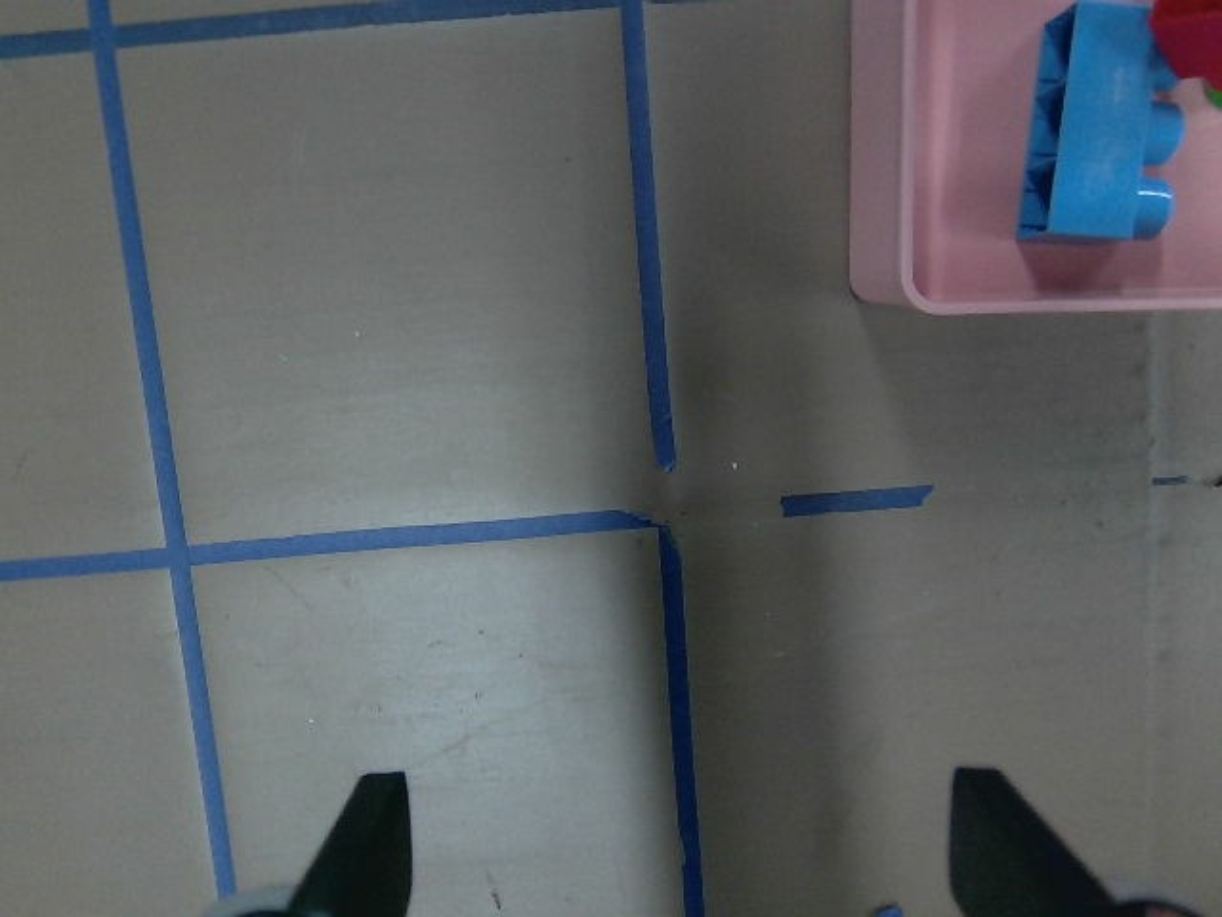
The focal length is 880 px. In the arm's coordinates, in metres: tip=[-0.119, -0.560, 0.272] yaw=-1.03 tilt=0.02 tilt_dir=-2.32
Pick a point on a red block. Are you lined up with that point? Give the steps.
Red block: pixel (1186, 27)
Where the gripper would land: (638, 507)
Offset right in the image: about 0.229 m
Offset up in the image: about 0.209 m
Image right, in the arm's axes = (cos(yaw), sin(yaw)) = (cos(-1.03), sin(-1.03)) = (0.515, -0.857)
Image up, in the arm's axes = (-sin(yaw), cos(yaw)) = (0.857, 0.515)
Move = offset right * image right + offset up * image up = 0.229 * (0.515, -0.857) + 0.209 * (0.857, 0.515) = (0.297, -0.089) m
Target = tip + move = (-0.119, -0.560) + (0.297, -0.089) = (0.178, -0.649) m
Length of the move = sqrt(0.297^2 + (-0.089)^2) = 0.310 m
Lined up (within 0.02 m)? 0.310 >= 0.02, so no
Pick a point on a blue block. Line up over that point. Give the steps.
Blue block: pixel (1100, 123)
Where the gripper would land: (638, 507)
Offset right in the image: about 0.199 m
Offset up in the image: about 0.172 m
Image right, in the arm's axes = (cos(yaw), sin(yaw)) = (cos(-1.03), sin(-1.03)) = (0.515, -0.857)
Image up, in the arm's axes = (-sin(yaw), cos(yaw)) = (0.857, 0.515)
Move = offset right * image right + offset up * image up = 0.199 * (0.515, -0.857) + 0.172 * (0.857, 0.515) = (0.250, -0.082) m
Target = tip + move = (-0.119, -0.560) + (0.250, -0.082) = (0.131, -0.642) m
Length of the move = sqrt(0.250^2 + (-0.082)^2) = 0.263 m
Lined up already (within 0.02 m)? 0.263 >= 0.02, so no
